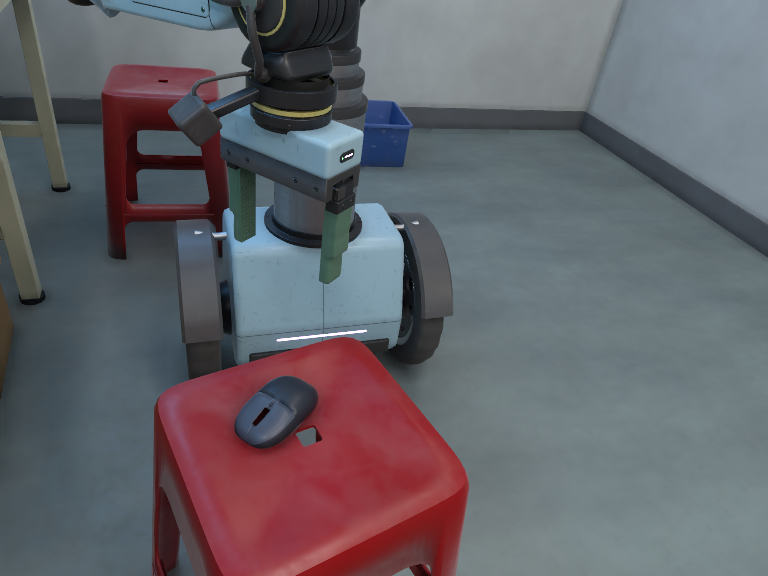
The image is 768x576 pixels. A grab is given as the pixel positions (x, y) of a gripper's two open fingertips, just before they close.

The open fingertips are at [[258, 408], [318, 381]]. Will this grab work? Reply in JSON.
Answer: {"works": false, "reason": "finger_hits_object"}

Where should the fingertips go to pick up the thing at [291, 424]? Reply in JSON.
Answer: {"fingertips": [[247, 398], [306, 431]]}

